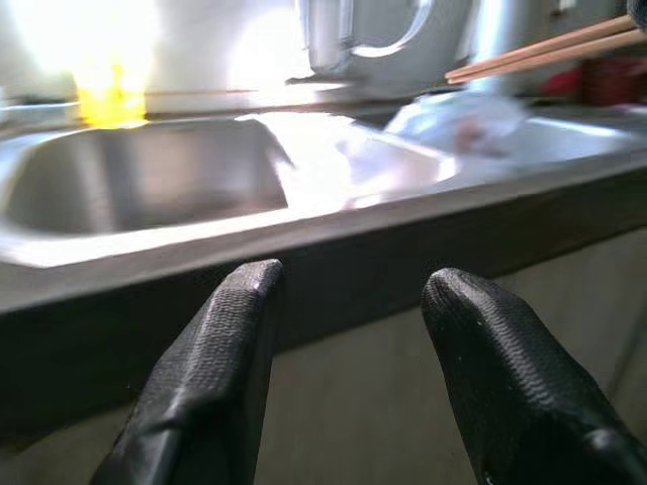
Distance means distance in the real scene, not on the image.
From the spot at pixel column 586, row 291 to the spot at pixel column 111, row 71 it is 71.7 cm.
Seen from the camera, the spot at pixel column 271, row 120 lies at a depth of 73.0 cm.
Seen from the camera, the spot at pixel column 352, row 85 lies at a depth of 74.9 cm.
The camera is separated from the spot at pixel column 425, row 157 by 53.4 cm.
